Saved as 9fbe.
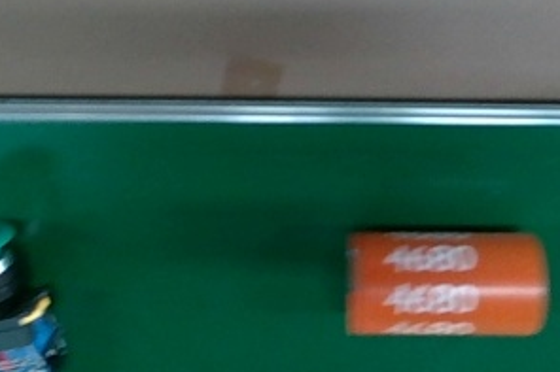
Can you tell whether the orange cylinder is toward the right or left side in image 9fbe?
right
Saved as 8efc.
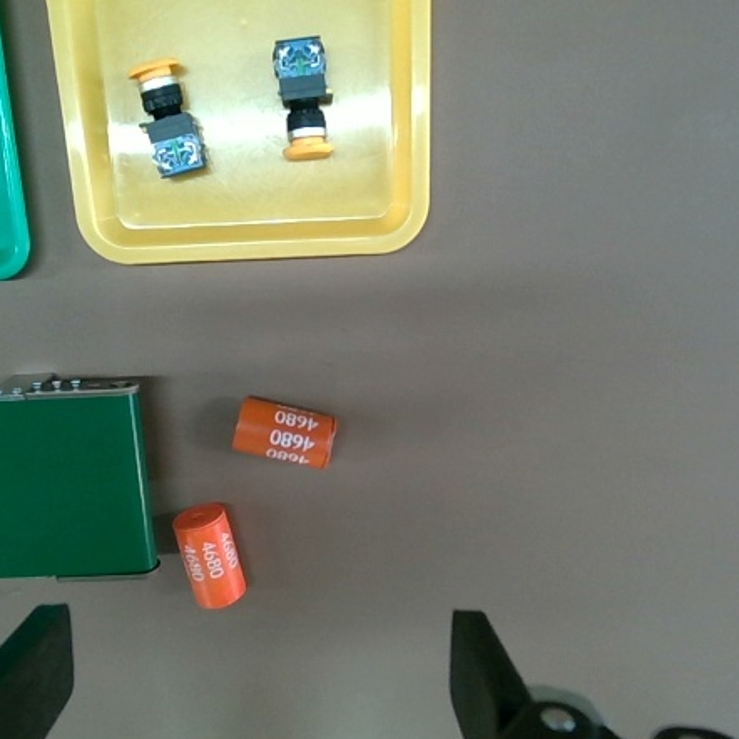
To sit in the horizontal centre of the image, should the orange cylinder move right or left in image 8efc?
right
